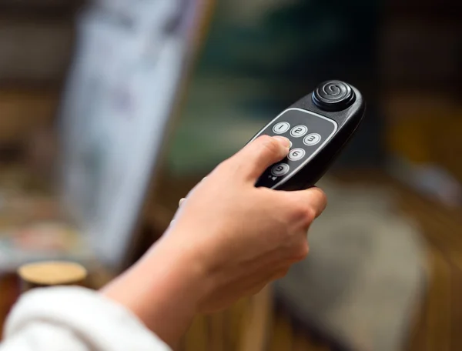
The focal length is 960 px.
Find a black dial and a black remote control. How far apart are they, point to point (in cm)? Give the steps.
Black dial: pixel (333, 95), depth ≈ 59.7 cm
Black remote control: pixel (313, 134), depth ≈ 57.6 cm
Gap in the image plane ≈ 2.9 cm
Depth gap = 59.7 - 57.6 = 2.1 cm
Total distance = √(gap in the image plane² + depth gap²) = √(2.9² + 2.1²) = 3.6 cm
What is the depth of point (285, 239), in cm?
54.0
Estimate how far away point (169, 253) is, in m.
0.516
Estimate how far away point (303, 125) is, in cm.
59.0
